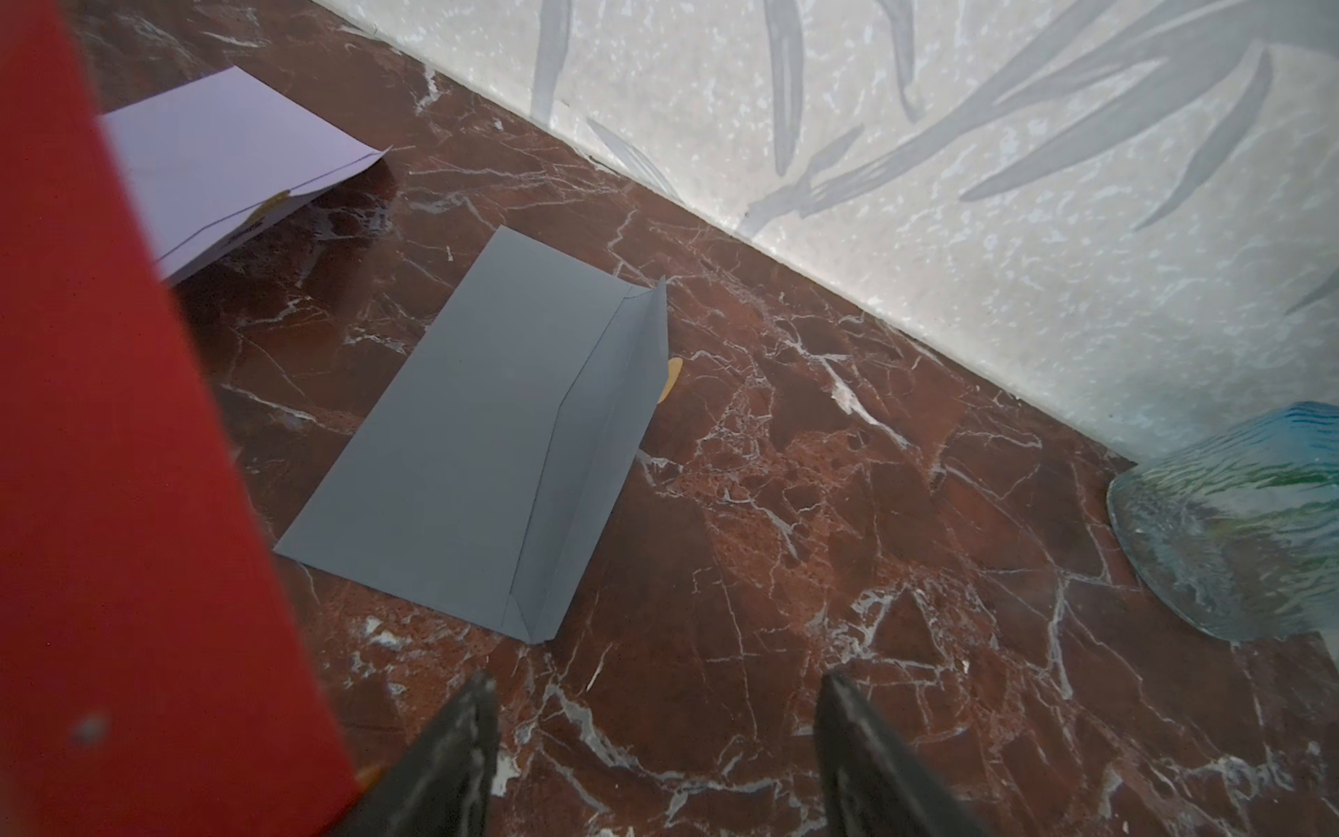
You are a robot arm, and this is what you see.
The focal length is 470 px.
What is the length of the dark grey paper envelope seen at (457, 510) at its widest or tallest, whichever is longer? Give it in millimetres.
Answer: 215 mm
Distance of the dark grey paper envelope seen at (457, 510) from the lens? Give it in millimetres.
Answer: 219 mm
